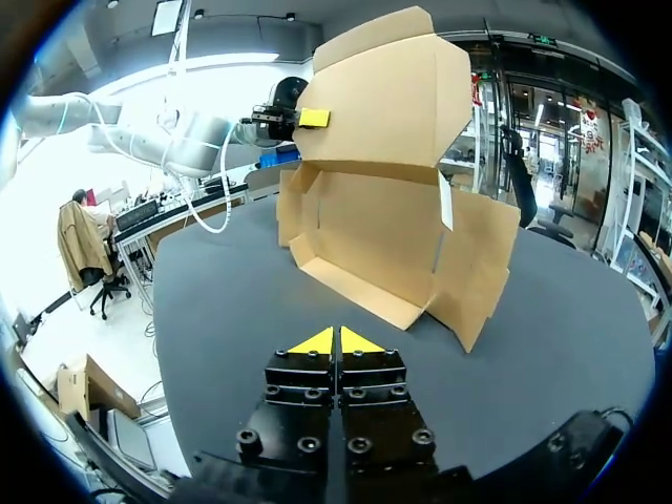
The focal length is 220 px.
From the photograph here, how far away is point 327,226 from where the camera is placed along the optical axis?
1.077ft

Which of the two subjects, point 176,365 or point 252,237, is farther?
point 252,237

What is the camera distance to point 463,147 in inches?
85.63

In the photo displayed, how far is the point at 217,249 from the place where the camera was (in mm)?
425

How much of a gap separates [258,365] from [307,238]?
0.22 meters

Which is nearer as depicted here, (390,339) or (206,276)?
(390,339)

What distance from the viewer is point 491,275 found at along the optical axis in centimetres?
14.7

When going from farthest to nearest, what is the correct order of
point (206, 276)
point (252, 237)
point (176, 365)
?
point (252, 237)
point (206, 276)
point (176, 365)

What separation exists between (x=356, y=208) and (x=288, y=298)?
0.476 feet

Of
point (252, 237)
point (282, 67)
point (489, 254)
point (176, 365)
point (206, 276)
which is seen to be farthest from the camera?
point (282, 67)

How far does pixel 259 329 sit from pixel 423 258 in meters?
0.20

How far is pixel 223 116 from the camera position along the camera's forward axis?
0.37m

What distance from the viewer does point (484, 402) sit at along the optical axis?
12.3 centimetres

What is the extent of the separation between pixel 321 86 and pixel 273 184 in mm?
1816

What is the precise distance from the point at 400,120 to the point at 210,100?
3.47m

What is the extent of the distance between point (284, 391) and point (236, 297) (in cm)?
24.5

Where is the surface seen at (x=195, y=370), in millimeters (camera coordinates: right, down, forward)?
(-150, 124, 173)

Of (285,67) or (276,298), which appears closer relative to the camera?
(276,298)

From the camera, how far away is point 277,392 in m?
0.07

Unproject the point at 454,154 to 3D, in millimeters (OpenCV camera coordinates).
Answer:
(1385, -1169, 2209)

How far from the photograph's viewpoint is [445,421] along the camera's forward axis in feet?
0.39

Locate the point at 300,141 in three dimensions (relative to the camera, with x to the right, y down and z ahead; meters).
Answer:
(-0.053, -0.156, 0.280)

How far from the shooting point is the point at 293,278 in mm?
315
